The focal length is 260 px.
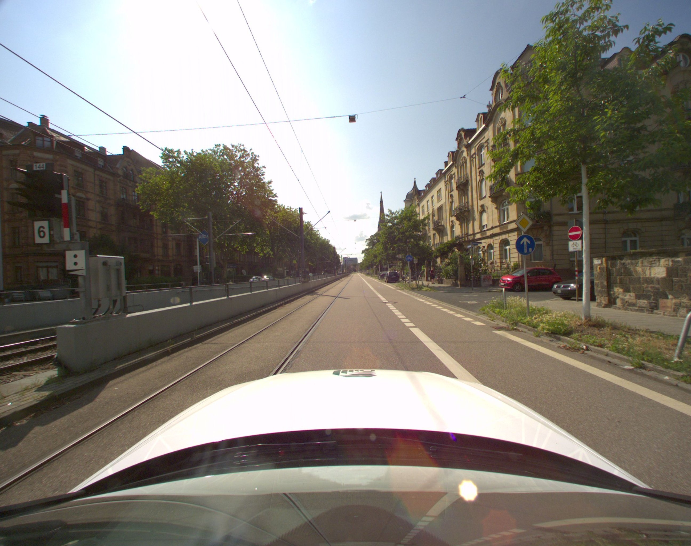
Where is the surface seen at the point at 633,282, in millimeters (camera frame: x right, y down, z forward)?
(8613, 344, 7877)

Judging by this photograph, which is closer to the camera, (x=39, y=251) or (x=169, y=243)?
(x=39, y=251)

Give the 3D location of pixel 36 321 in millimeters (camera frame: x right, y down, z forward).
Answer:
(-11986, 1898, 9876)

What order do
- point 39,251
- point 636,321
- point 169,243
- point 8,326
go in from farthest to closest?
1. point 169,243
2. point 39,251
3. point 8,326
4. point 636,321

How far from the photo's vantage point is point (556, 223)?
20456 mm

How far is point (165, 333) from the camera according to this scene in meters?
5.77

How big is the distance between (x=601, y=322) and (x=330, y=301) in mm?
10522

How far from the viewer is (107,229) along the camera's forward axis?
33614mm

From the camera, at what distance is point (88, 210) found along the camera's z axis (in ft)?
102

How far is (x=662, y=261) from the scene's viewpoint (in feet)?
23.2

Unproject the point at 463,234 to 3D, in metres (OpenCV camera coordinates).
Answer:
(14.92, -4.76, 33.92)

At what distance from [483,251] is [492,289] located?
11.9m

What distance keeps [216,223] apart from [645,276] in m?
36.2

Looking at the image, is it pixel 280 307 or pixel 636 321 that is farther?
pixel 280 307

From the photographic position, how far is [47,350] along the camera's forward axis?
290 inches

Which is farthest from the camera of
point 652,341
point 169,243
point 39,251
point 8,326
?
point 169,243

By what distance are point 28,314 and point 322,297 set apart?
40.2 feet

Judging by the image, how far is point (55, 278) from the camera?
1084 inches

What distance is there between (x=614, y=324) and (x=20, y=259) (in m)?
45.3

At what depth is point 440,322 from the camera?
761 centimetres

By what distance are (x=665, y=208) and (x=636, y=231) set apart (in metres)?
2.46

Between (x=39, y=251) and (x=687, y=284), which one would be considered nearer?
(x=687, y=284)

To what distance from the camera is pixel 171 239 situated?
4543 centimetres
